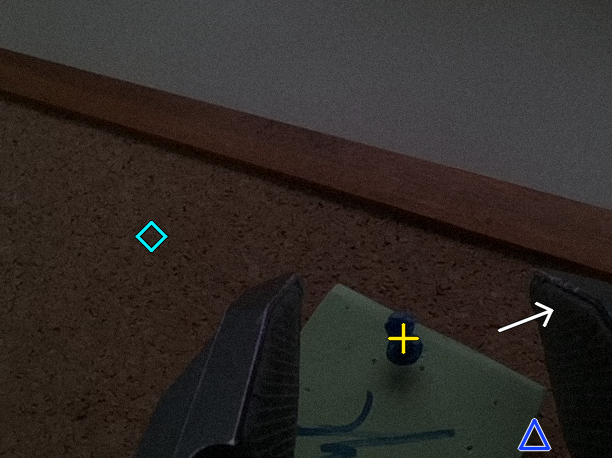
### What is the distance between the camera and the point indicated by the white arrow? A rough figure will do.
9cm

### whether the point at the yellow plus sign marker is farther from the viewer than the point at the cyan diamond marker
no

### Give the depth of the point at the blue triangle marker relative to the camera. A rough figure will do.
10cm

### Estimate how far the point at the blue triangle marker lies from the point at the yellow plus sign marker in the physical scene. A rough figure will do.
3cm

